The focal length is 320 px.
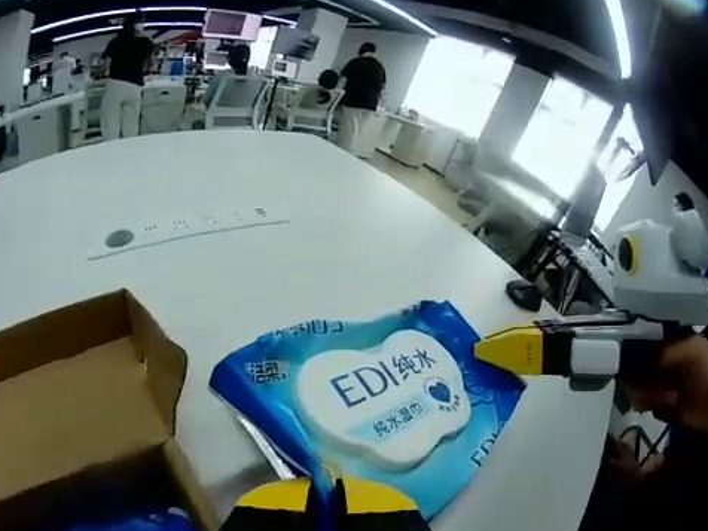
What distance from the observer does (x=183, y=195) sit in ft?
1.463

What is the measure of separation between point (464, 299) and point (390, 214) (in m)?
0.240

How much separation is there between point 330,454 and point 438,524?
154 mm

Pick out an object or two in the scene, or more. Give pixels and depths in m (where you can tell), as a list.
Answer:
- large white table (284, 183): 0.585 m
- socket strip (188, 226): 0.380 m
- open cardboard shoe box (17, 405)

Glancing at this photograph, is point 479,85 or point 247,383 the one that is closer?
point 247,383

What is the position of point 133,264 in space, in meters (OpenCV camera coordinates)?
(-0.246, -0.014, 0.292)

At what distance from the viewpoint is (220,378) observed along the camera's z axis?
0.381 ft

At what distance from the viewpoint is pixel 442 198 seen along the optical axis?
341.6 centimetres

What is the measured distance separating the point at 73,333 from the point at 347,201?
0.508 metres

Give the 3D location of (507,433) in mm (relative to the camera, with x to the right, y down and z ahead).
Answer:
(169, 167, 269)

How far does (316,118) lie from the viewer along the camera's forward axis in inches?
109.74

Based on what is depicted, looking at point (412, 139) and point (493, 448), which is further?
point (412, 139)

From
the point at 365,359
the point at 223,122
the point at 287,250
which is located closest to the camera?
the point at 365,359

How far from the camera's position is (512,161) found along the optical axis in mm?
3597

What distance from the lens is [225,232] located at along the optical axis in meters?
0.392

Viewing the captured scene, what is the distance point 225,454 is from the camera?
0.173m

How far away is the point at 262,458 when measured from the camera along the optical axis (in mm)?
180

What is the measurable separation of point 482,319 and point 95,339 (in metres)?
0.464
